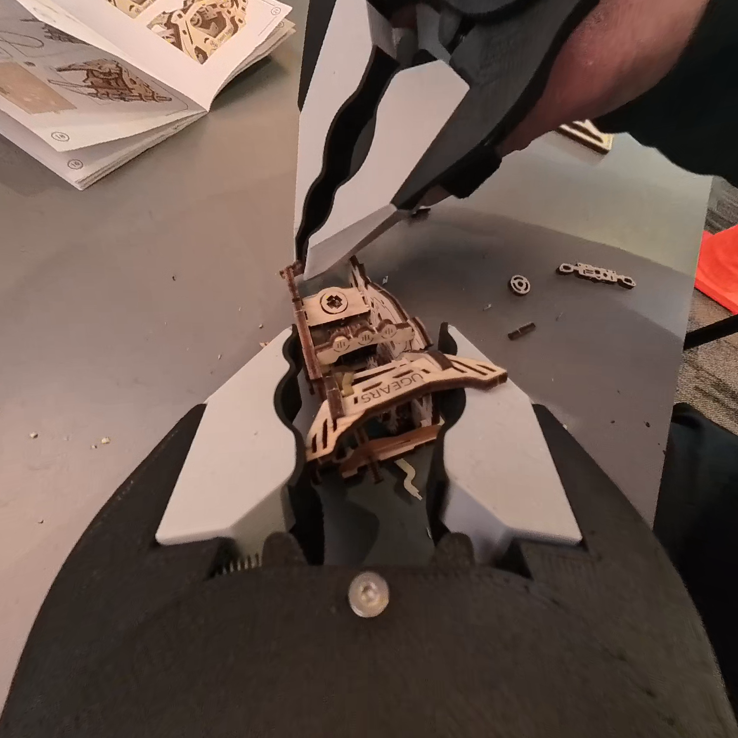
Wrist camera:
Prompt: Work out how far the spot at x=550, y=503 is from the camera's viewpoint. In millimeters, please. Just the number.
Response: 66

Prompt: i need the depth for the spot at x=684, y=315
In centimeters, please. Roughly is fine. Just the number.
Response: 22

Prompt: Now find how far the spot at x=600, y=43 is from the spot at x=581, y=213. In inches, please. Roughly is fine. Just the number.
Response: 6

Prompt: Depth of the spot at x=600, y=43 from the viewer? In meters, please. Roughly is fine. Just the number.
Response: 0.11

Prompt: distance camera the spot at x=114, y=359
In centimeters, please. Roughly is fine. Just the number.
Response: 15

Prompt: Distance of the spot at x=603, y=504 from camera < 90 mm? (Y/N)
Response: Y

